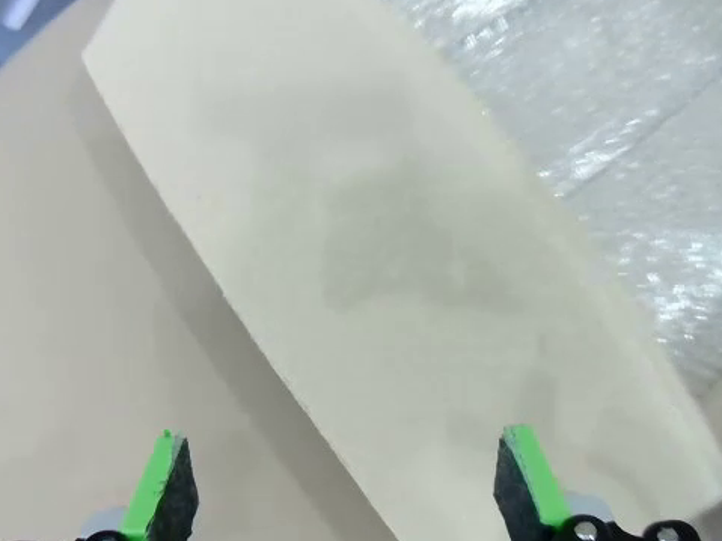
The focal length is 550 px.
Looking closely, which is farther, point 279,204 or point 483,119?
point 279,204

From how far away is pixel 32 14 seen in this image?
4.729 ft

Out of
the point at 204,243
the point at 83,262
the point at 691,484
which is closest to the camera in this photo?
the point at 691,484

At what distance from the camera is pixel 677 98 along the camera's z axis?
255 millimetres

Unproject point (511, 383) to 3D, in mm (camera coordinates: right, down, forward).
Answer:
(51, 38, 178)

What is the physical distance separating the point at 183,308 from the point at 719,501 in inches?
10.13

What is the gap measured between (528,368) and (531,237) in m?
0.043

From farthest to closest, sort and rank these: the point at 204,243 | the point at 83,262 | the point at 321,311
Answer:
the point at 83,262 > the point at 204,243 > the point at 321,311

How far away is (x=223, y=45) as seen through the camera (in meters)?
0.211

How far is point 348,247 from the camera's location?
199 millimetres

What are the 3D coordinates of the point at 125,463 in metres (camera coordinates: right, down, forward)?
(-0.126, 0.104, 0.264)

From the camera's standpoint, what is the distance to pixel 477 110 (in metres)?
0.169

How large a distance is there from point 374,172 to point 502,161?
46 millimetres

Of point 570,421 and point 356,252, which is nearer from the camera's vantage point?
point 570,421

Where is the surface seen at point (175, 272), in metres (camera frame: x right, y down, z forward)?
(-0.097, 0.000, 0.277)

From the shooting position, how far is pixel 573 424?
169 mm

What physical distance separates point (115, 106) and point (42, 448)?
19.8 centimetres

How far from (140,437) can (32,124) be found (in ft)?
0.692

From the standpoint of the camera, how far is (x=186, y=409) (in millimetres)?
266

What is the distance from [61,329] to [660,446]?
298 millimetres

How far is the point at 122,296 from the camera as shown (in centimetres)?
27.7

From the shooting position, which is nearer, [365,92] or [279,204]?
[365,92]

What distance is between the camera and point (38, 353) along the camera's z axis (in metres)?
0.277
